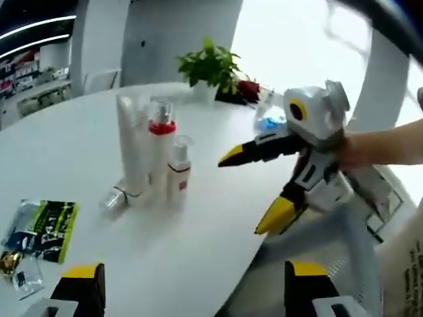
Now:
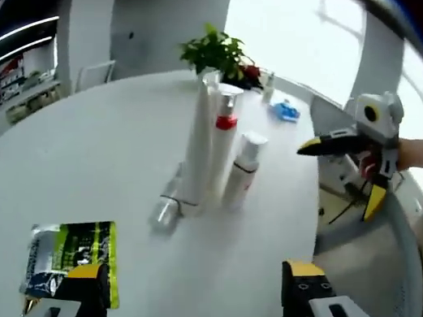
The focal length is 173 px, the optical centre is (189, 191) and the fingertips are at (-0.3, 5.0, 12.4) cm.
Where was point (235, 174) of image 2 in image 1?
[169, 173]
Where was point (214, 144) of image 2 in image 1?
[147, 146]
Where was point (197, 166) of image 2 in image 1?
[130, 163]
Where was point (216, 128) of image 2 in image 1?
[149, 133]
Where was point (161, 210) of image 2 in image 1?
[112, 199]
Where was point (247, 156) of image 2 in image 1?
[176, 157]
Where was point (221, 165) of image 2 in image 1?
[160, 165]
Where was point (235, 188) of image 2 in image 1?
[171, 185]
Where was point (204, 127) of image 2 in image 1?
[127, 131]
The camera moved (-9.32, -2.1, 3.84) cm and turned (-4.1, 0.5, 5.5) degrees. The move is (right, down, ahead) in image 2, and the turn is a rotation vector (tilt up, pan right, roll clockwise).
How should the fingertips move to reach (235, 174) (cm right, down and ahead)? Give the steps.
Same point in image 1: (169, 173)
Lens distortion: small
Corrected for the turn = (169, 173) rotated by (4.1, -0.5, -5.5) degrees = (165, 162)
Shift in x = 165 - 235 = -70 px
Pixels from centre = 165 - 189 = -24 px
Depth = (focal length × move right - pixels from centre × move ahead) / shift = (173 × (-9.32) - (-24) × 3.84) / (-70) = (-1612.36 - (-92.16)) / (-70) = -1520.2 / (-70) = 21.7 cm
Right of the camera ≈ 6.0 cm
Down from the camera ≈ -2.2 cm
From the fingertips = (right, down, depth) - fingertips = (6.0, -2.2, 21.7) - (-0.3, 5.0, 12.4) = (6.3, -7.2, 9.3) cm
Between the fingers? no
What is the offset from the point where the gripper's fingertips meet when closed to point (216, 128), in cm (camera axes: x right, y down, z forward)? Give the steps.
Same point in image 1: (149, 133)
Lens distortion: small
Corrected for the turn = (149, 133) rotated by (4.1, -0.5, -5.5) degrees = (140, 123)
Shift in x = 140 - 216 = -76 px
Pixels from centre = 140 - 189 = -49 px
Depth = (focal length × move right - pixels from centre × move ahead) / shift = (173 × (-9.32) - (-49) × 3.84) / (-76) = (-1612.36 - (-188.16)) / (-76) = -1424.2 / (-76) = 18.7 cm
Right of the camera ≈ 3.1 cm
Down from the camera ≈ -7.3 cm
From the fingertips = (right, down, depth) - fingertips = (3.1, -7.3, 18.7) - (-0.3, 5.0, 12.4) = (3.4, -12.3, 6.3) cm
Between the fingers? no
